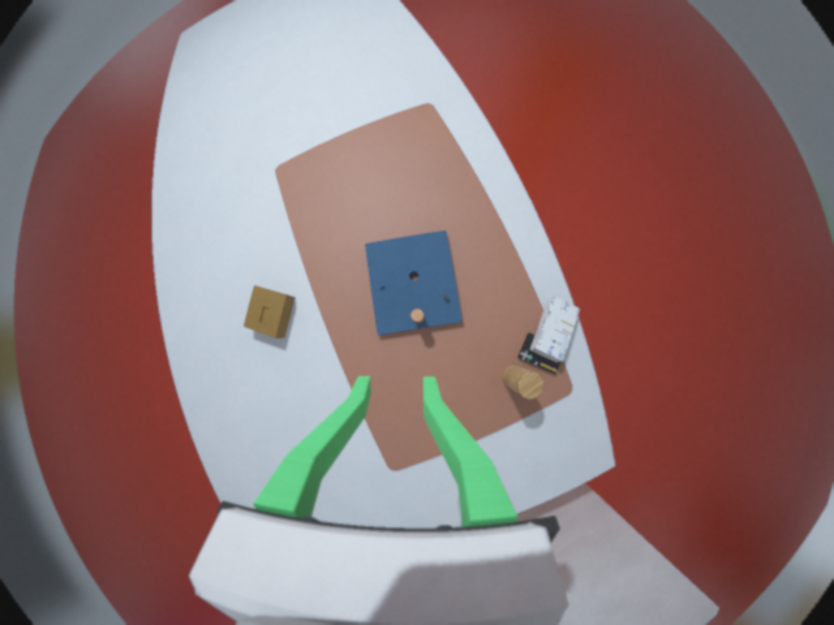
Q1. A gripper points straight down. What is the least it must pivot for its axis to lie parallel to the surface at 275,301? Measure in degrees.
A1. 88

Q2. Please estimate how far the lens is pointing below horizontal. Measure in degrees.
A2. 85

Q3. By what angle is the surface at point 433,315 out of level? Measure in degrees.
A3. 0

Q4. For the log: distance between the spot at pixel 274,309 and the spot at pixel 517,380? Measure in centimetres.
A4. 31.5

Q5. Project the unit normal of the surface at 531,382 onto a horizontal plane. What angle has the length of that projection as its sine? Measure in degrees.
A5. 1

